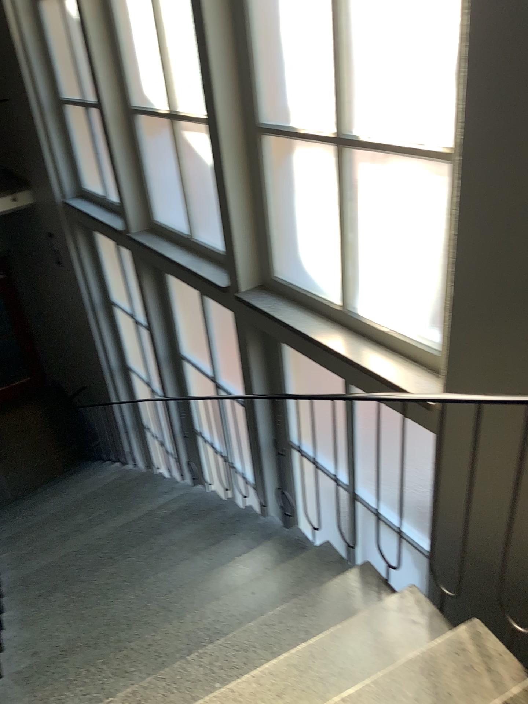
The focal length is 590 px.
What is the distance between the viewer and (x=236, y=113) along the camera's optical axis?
3.06 metres

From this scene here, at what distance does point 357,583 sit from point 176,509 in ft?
7.69

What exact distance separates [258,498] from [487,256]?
264 centimetres

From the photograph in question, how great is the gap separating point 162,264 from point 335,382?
1814mm

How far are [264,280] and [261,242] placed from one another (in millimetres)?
224

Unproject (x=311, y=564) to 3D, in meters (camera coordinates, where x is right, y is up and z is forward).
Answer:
(0.22, -1.04, 2.84)

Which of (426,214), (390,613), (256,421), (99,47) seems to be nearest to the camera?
(390,613)

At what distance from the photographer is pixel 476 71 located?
1640 mm

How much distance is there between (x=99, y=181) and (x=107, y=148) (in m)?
0.33

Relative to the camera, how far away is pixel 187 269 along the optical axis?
4.01m

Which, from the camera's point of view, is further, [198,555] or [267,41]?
[198,555]

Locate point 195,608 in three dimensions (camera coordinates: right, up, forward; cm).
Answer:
(-32, -119, 270)

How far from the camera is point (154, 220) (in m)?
4.50

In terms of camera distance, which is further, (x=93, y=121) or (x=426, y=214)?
(x=93, y=121)

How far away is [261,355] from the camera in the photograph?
3.75m

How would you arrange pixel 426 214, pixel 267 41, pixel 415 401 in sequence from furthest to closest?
pixel 267 41
pixel 415 401
pixel 426 214

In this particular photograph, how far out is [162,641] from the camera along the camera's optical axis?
252 centimetres

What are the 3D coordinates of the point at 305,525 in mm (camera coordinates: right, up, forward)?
(218, -952, 3180)

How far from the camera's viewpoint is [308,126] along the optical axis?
107 inches

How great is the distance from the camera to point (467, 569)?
2432 millimetres

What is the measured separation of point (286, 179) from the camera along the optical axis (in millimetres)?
3027

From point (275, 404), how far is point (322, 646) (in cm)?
184

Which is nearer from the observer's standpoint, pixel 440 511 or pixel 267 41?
pixel 440 511
